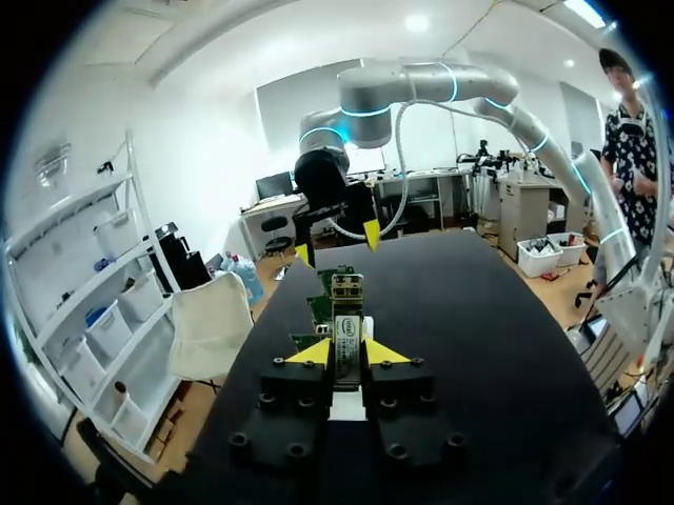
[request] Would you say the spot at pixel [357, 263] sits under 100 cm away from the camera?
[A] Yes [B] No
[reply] [A]
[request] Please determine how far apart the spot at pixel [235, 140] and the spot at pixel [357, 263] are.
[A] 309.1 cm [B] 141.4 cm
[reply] [A]
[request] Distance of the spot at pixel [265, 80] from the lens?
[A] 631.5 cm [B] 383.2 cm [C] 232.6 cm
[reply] [C]
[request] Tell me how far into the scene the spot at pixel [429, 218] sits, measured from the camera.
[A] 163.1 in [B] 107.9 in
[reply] [B]
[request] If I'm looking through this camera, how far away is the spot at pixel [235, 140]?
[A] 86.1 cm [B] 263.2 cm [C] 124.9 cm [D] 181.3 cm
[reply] [B]
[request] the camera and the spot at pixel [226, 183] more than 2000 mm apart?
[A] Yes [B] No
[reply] [A]
